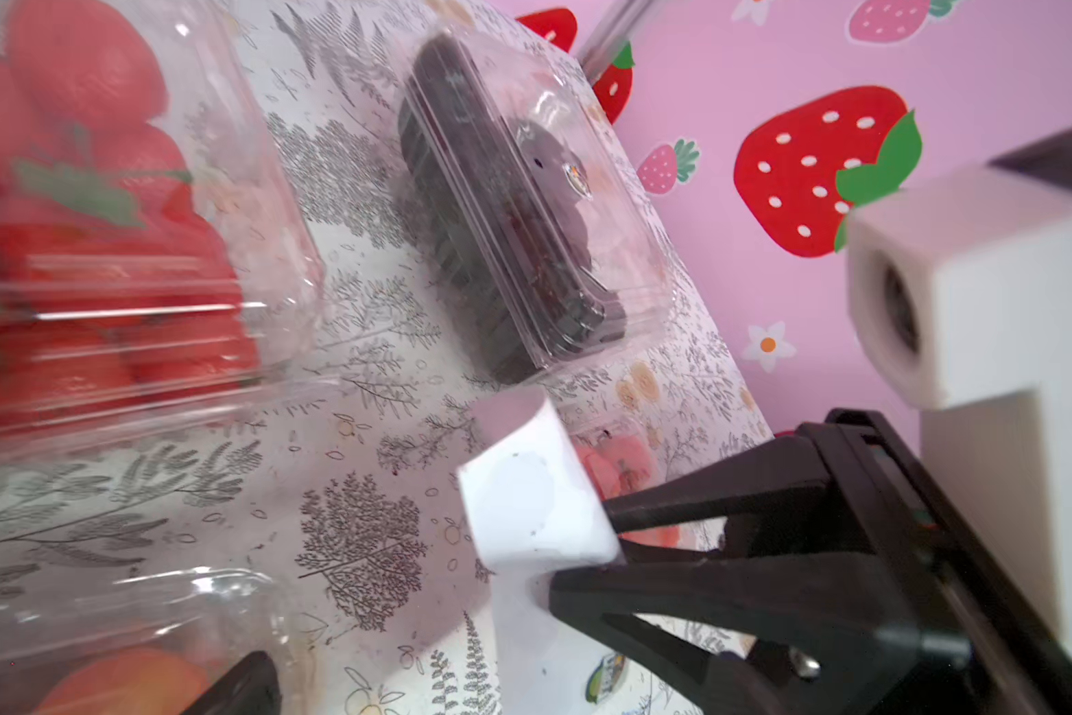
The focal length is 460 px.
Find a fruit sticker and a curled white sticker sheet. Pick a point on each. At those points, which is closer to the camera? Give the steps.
Fruit sticker: at (831, 156), depth ≈ 52.8 cm
Curled white sticker sheet: at (538, 521), depth ≈ 11.4 cm
Depths: 11.4 < 52.8
Closer to the camera: curled white sticker sheet
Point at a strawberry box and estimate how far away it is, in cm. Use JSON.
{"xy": [90, 264], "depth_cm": 12.9}
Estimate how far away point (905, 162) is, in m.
0.48
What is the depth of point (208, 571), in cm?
16.0
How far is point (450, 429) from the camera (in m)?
0.25
